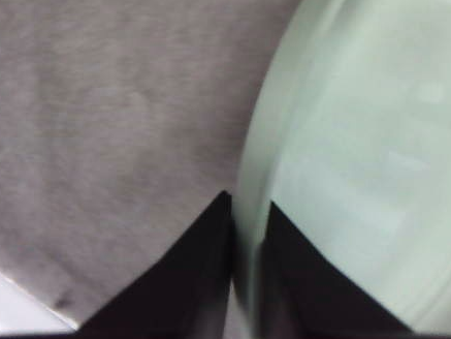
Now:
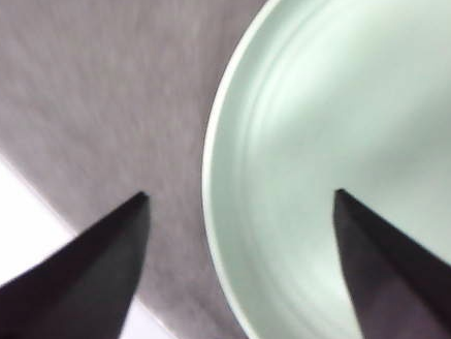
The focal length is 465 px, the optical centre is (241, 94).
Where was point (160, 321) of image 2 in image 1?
[9, 279]
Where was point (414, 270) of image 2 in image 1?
on the gripper
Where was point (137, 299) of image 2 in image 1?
out of view
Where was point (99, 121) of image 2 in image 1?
out of view
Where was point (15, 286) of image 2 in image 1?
on the gripper
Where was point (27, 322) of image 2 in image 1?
on the gripper
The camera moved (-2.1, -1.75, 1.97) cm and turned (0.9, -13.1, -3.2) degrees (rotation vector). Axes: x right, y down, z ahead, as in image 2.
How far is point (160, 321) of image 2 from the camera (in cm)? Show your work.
Same point in image 1: (9, 279)
Lens distortion: small
Corrected for the turn = (9, 279) rotated by (-0.9, 13.1, 3.2) degrees = (120, 262)
Disparity in y = 262 − 321 = -59 px
Pixels from centre = 262 − 94 = 168 px
Depth = (focal length × move down − pixels from centre × move ahead) / disparity = (465 × (-1.75) − 168 × 1.97) / (-59) = (-813.75 − 330.96) / (-59) = -1144.71 / (-59) = 19.4 cm
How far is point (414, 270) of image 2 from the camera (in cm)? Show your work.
Same point in image 1: it moves with the camera, so can't triangulate
Depth ≈ 8.3 cm
